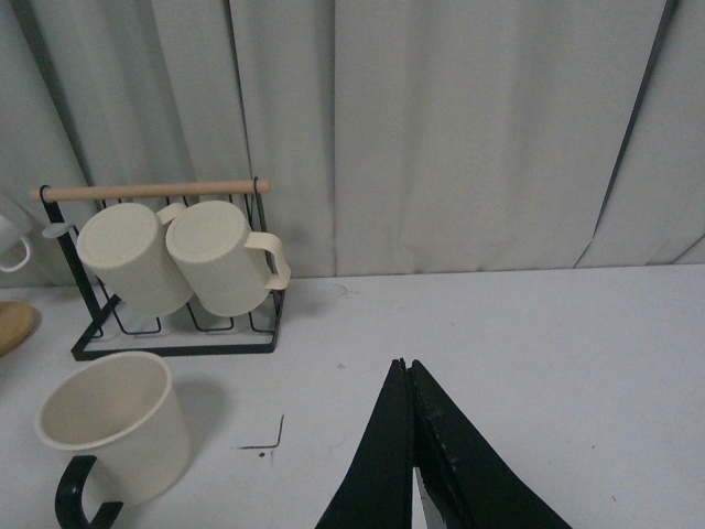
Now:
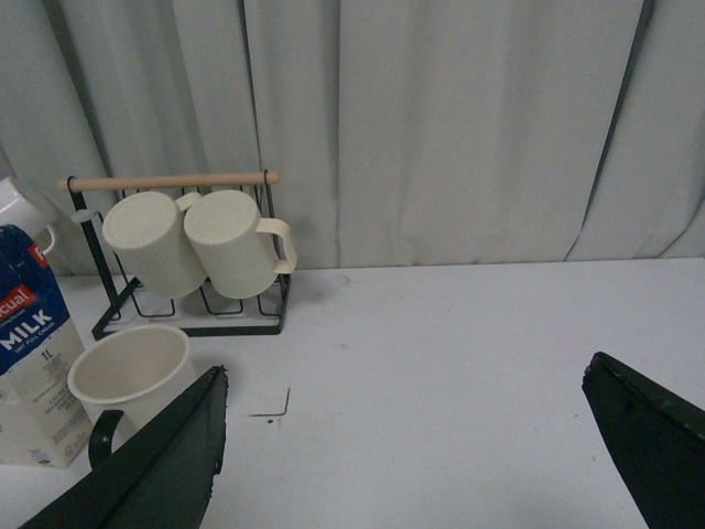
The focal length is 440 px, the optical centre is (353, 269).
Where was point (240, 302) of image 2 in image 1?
[230, 319]
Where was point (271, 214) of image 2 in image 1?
[262, 223]
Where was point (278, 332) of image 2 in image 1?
[271, 350]
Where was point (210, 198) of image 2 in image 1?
[195, 211]
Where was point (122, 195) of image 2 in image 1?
[102, 205]
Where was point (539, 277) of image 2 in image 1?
[547, 286]
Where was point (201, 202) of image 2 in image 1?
[184, 214]
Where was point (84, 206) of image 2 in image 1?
[59, 217]
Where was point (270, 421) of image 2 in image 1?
[262, 455]
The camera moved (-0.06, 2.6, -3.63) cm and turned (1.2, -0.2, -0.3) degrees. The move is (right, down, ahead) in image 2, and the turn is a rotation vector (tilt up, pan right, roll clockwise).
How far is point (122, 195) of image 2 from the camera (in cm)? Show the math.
In image 1: (102, 205)
Lens distortion: small
Corrected for the turn = (102, 205) rotated by (-1.2, 0.2, 0.3) degrees = (105, 213)
Shift in y = 213 - 195 = 18 px
Pixels from centre = 213 - 269 = -56 px
Depth = (focal length * move down - pixels from centre * move ahead) / shift = (440 * 2.6 - (-56) * (-3.63)) / 18 = (1144 - 203.28) / 18 = 940.72 / 18 = 52.3 cm
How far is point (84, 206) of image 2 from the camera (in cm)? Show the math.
In image 1: (59, 217)
Lens distortion: small
Corrected for the turn = (59, 217) rotated by (-1.2, 0.2, 0.3) degrees = (62, 225)
Shift in x = 62 - 84 = -22 px
Pixels from centre = 62 - 353 = -291 px
Depth = (focal length * move right - pixels from centre * move ahead) / shift = (440 * (-0.06) - (-291) * (-3.63)) / (-22) = (-26.4 - 1056.33) / (-22) = -1082.73 / (-22) = 49.2 cm
